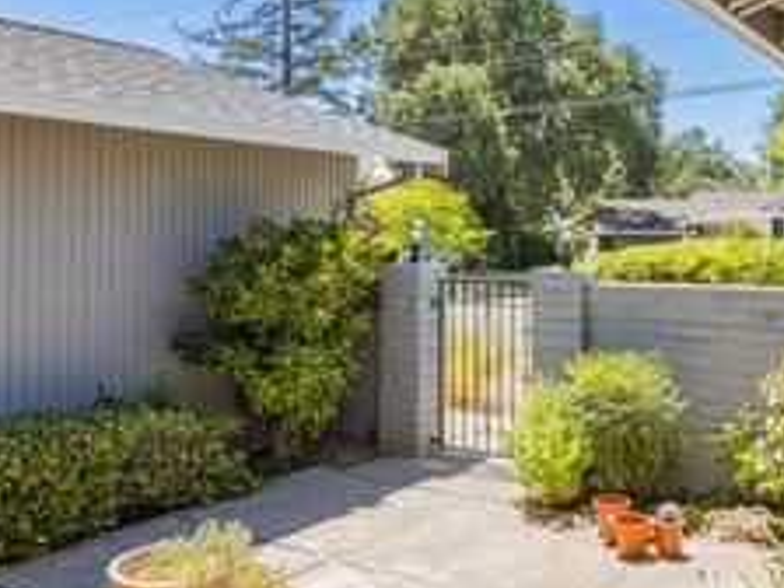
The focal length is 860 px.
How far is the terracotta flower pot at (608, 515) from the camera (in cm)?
511.1
